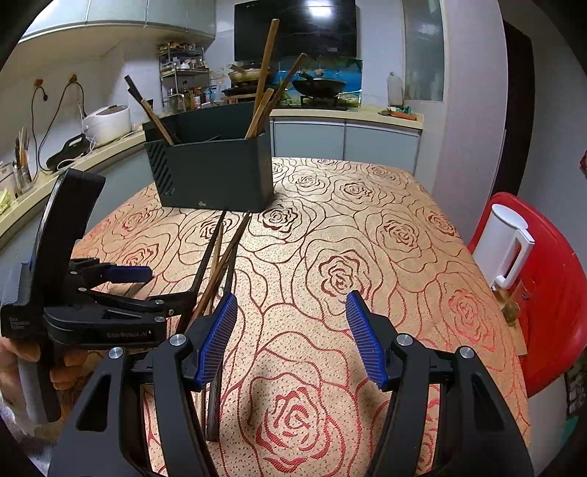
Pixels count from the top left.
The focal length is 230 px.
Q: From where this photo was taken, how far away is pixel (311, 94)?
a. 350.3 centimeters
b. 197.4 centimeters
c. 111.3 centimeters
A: c.
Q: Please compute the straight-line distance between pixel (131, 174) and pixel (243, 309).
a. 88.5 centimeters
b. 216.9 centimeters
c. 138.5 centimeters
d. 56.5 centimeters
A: a.
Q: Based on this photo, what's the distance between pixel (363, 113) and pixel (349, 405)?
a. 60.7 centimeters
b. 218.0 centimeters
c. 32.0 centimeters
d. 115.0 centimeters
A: d.
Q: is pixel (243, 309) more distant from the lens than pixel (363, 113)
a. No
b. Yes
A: a.
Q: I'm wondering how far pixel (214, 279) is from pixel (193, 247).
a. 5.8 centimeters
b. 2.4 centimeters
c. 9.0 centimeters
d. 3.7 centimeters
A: c.
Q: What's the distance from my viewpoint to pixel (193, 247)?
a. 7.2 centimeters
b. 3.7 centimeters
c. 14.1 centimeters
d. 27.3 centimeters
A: d.
